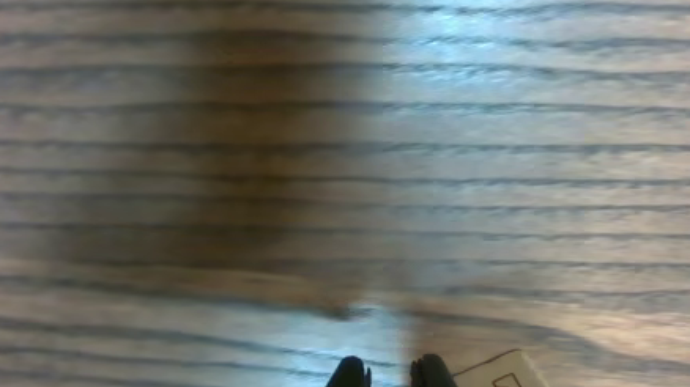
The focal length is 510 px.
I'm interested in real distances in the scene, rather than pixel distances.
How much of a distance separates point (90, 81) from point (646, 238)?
0.12m

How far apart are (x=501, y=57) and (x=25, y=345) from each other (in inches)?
4.41

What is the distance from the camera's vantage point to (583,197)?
0.345 feet

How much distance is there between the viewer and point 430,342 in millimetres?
112

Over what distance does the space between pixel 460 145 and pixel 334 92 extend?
27 mm

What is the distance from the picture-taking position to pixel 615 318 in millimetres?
112

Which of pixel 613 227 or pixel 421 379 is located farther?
pixel 613 227

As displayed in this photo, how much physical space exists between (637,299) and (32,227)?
0.13 m

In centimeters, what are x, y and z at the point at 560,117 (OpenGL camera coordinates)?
(4.4, 1.6, -10.1)

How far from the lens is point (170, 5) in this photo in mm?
94

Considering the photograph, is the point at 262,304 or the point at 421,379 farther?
the point at 262,304

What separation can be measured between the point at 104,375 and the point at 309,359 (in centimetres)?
4.3

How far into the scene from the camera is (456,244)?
0.350ft

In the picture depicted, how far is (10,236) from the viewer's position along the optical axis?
0.10 meters

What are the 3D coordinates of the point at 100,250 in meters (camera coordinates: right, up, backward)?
(-0.048, -0.011, -0.104)

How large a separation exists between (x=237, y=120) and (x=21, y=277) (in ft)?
0.17

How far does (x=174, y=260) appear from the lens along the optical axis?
0.10 meters

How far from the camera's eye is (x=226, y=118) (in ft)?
0.33

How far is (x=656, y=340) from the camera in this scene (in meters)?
0.11

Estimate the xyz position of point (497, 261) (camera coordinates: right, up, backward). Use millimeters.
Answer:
(33, -15, -108)
